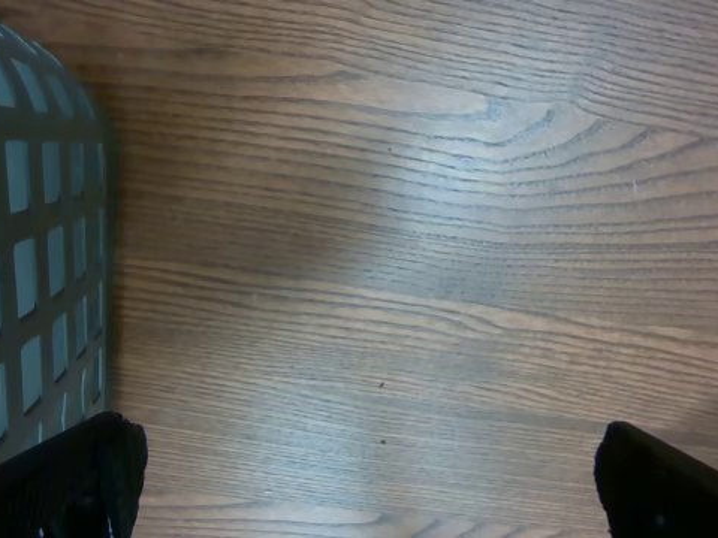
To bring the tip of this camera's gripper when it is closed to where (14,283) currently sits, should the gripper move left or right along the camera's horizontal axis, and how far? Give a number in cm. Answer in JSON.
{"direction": "left", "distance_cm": 11.9}

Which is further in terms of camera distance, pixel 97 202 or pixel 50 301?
pixel 97 202

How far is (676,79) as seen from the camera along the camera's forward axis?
27.1cm

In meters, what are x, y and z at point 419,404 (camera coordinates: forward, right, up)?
(0.319, 0.040, -0.089)

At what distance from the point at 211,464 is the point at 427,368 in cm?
15.8

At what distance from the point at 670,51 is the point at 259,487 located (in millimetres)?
370

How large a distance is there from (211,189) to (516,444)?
259 mm

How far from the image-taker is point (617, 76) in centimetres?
27.0

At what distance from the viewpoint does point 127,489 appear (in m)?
0.10

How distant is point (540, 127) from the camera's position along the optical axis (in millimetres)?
276

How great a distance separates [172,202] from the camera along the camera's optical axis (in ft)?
0.92

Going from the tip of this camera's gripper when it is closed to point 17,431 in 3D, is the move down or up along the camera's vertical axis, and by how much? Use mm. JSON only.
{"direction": "down", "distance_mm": 24}

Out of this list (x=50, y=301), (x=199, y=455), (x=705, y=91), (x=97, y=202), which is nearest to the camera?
(x=50, y=301)

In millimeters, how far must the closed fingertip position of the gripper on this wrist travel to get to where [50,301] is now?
163

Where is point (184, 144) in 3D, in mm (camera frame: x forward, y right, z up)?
(272, -97, 70)

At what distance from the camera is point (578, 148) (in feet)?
0.92

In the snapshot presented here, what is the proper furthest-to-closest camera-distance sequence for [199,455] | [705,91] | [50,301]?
1. [199,455]
2. [705,91]
3. [50,301]

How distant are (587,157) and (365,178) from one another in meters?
0.13

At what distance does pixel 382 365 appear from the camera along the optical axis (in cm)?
31.1

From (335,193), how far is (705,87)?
0.22m

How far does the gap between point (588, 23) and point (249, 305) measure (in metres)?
0.25

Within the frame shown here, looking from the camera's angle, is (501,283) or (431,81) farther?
(501,283)

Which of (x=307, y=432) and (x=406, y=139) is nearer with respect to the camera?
(x=406, y=139)

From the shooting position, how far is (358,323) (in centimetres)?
30.3

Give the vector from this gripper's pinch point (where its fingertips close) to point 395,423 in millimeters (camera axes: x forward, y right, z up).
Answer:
(227, 24, -69)

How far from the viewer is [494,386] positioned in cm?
31.7

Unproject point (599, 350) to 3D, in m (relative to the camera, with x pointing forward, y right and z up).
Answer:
(0.313, 0.156, -0.053)
